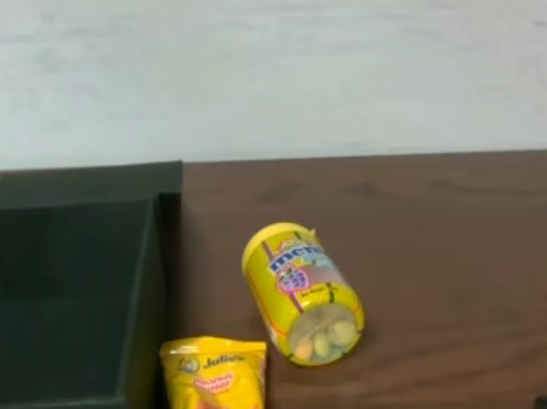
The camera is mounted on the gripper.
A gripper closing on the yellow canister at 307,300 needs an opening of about 5.0 centimeters.
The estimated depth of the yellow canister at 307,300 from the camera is 31.3 centimeters.
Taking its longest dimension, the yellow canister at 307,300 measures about 9.4 centimeters.
